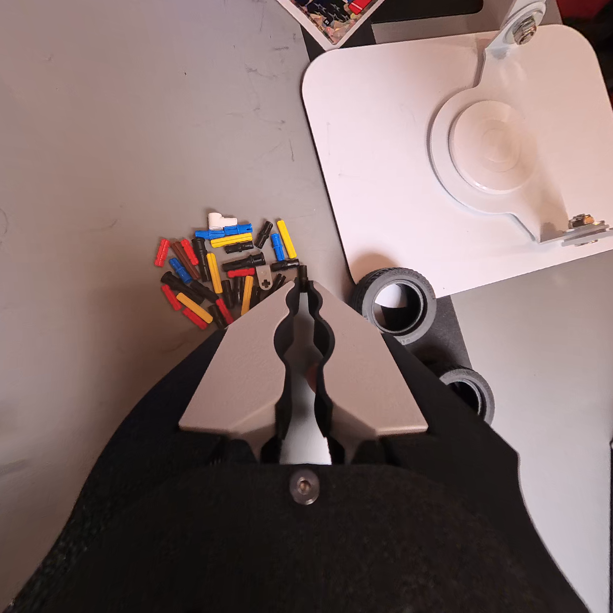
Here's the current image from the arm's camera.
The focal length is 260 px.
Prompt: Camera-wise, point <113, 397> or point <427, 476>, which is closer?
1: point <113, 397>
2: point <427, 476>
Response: 2

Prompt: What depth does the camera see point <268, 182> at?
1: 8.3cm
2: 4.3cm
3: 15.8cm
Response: 3

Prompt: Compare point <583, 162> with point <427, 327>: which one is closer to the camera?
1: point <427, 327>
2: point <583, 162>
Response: 1

